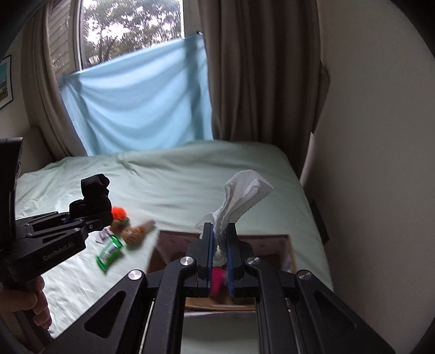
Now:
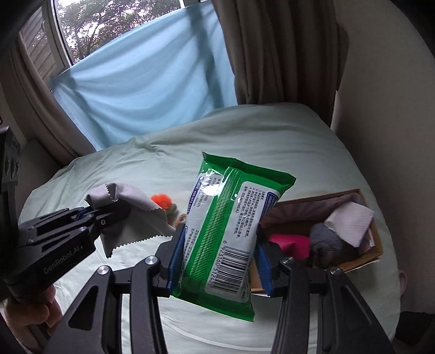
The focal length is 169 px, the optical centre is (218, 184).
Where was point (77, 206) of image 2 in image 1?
[58, 200]
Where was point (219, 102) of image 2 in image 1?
[200, 133]
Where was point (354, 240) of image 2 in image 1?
hidden
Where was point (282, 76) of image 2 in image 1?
[259, 115]
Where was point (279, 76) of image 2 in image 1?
[254, 115]
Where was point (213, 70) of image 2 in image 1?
[198, 102]
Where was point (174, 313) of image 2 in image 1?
hidden
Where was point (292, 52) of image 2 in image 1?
[272, 92]
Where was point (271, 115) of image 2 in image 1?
[236, 153]
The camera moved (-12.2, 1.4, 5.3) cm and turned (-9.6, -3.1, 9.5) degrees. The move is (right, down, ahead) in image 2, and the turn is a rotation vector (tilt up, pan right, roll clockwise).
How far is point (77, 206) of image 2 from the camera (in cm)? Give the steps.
In image 1: (58, 200)
Lens distortion: too large to triangulate
Depth by eye ≈ 56.0 cm
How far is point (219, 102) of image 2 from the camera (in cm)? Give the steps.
In image 1: (200, 133)
Lens distortion: too large to triangulate
Depth by eye ≈ 83.3 cm
